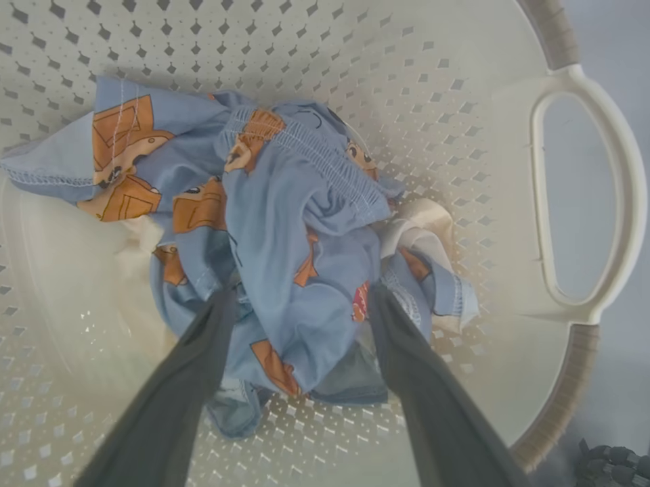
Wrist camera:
Pixel x=164, y=53 closer than 6.4 cm to the lens? (Y/N) Answer: N
Tell me how far into the scene pixel x=316, y=38 sits, measured from the camera. In cm, please. Tell me briefly. Answer: About 15.3 cm from the camera.
How far does pixel x=316, y=38 sit from pixel x=217, y=241 in cm? Tell me briefly. Answer: Roughly 10.5 cm.
